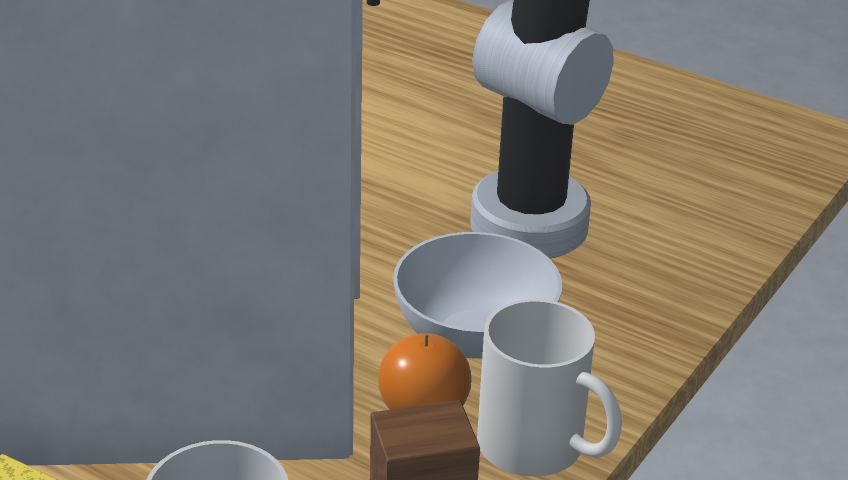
I'm trying to tell which is farther from the camera, the mug seen at (538, 397) or the point at (588, 131). Answer: the point at (588, 131)
Estimate the camera's range to the bowl seen at (469, 283). Report lengths in centimeters. Round it. Answer: ~130 cm
Is the point at (536, 354) nearer to the point the photo was taken from than the point at (36, 132)? Answer: no
Quick check: how far is the mug seen at (538, 397) from the bowl seen at (469, 283)? Report lengths in centimeters. Round it. Answer: ~22 cm
how far between the point at (329, 360) and the point at (588, 131)
Report lengths in centimeters. Round it. Answer: ~53 cm
Say how far the point at (177, 111) is from the point at (536, 354). Report lengths in centimeters. Round it. Answer: ~34 cm
